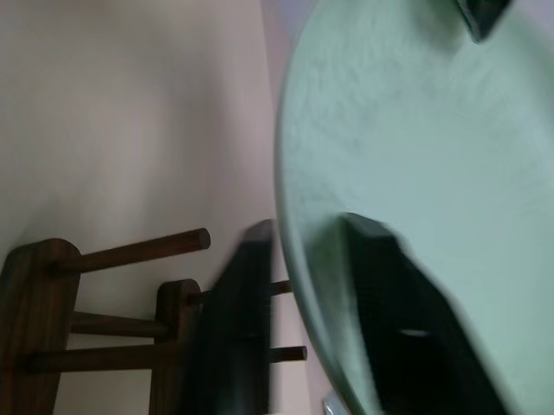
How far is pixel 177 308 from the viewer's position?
0.22 m

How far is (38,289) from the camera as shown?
13.8 cm

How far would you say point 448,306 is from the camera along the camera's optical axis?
0.07m

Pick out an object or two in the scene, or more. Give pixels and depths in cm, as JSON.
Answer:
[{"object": "wooden dish rack", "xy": [51, 320], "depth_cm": 13.9}]

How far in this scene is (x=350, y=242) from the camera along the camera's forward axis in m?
0.09

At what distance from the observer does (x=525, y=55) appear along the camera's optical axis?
0.16 meters

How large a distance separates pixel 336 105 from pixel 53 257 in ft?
0.43

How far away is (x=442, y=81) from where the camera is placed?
0.468 ft

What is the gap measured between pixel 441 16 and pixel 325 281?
0.12 meters

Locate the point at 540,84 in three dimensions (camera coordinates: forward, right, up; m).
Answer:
(0.161, 0.128, 0.059)

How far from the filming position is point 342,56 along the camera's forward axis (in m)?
0.11

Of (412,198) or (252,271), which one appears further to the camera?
(412,198)

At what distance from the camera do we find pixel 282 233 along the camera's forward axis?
0.08 m

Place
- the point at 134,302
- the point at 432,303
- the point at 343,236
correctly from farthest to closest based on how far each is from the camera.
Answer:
1. the point at 134,302
2. the point at 343,236
3. the point at 432,303

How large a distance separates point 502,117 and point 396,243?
0.13 m

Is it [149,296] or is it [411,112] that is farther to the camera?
[149,296]

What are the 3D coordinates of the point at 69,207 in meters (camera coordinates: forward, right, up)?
(0.175, -0.105, 0.000)

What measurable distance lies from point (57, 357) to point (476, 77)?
0.21 meters
